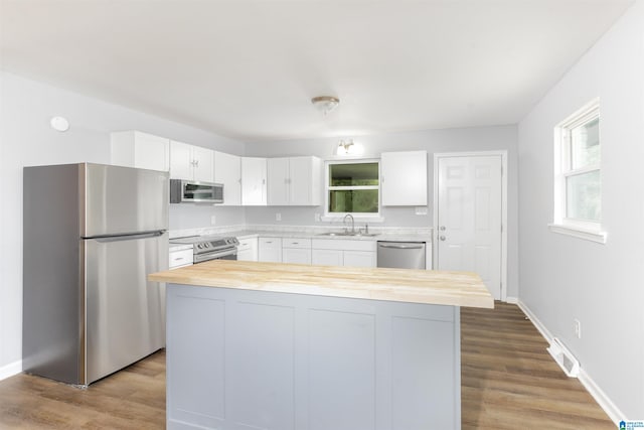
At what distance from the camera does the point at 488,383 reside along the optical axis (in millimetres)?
2689

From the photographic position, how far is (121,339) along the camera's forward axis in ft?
9.68

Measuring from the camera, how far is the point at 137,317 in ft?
10.2

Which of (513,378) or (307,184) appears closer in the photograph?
(513,378)

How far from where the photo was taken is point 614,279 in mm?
2197

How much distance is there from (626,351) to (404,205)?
3.37 metres

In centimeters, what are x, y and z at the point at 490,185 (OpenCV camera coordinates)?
(230, -40, 495)

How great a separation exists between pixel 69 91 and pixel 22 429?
2743 millimetres

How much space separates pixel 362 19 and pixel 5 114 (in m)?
2.85

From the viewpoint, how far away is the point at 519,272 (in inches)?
188

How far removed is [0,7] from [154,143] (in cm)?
190

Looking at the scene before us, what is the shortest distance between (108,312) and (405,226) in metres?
3.86

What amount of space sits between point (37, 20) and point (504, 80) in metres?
3.38

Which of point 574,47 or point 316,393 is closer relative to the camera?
point 316,393

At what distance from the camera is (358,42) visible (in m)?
2.40

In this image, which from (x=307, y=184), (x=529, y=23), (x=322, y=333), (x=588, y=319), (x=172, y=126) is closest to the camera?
(x=322, y=333)

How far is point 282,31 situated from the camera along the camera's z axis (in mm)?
2256

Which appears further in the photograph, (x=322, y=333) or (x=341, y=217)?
(x=341, y=217)

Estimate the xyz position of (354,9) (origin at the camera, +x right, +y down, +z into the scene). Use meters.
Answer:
(0.18, -1.14, 2.01)

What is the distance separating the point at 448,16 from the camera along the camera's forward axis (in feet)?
6.81

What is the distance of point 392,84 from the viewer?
10.5 ft

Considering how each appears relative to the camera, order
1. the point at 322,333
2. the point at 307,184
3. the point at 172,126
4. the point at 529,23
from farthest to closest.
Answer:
the point at 307,184 → the point at 172,126 → the point at 529,23 → the point at 322,333

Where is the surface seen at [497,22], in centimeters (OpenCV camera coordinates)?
(104, -114, 214)
